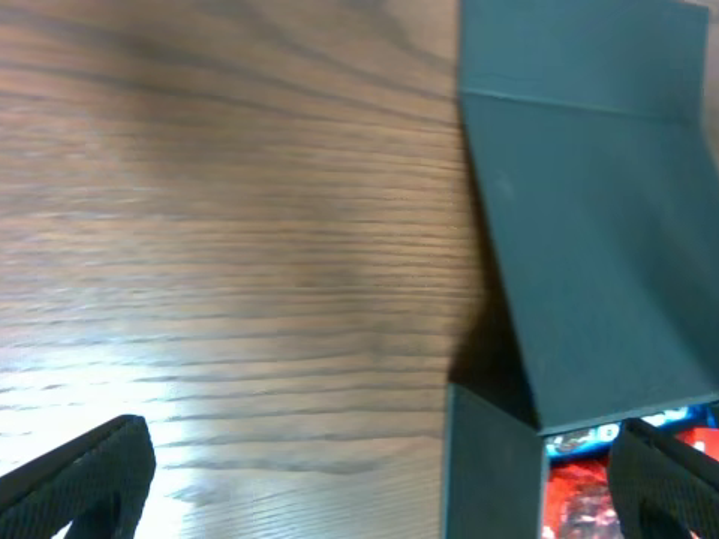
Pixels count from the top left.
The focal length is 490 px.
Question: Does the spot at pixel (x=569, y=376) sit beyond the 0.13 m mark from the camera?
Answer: Yes

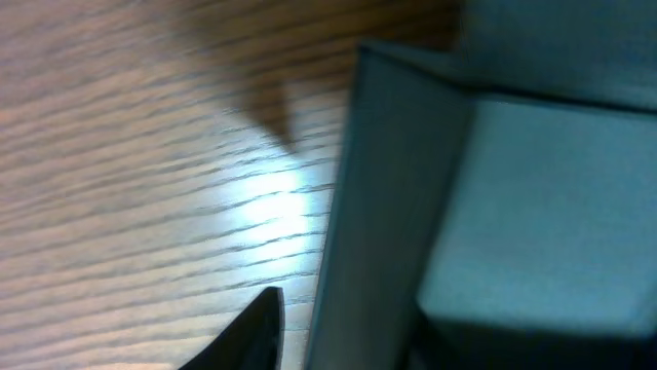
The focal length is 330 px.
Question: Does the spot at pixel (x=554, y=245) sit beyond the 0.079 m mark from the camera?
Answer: Yes

